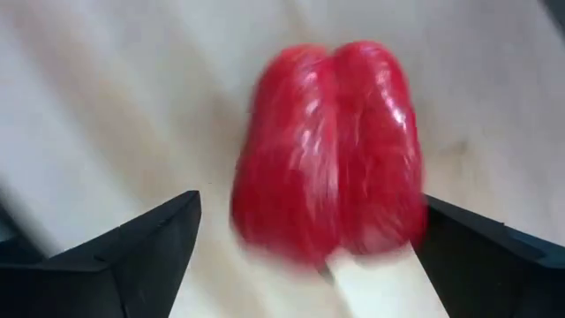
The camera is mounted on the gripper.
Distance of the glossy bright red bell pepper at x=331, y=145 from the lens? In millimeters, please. Roughly 88mm from the viewpoint.
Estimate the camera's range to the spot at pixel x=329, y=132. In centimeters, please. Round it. Approximately 9cm.
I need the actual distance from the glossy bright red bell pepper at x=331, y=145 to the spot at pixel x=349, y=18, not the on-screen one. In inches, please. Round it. Around 3in.
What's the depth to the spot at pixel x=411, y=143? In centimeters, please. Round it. Roughly 8cm.
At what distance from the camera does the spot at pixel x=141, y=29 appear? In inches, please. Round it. Roughly 5in from the viewpoint.
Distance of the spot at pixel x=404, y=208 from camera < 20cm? yes
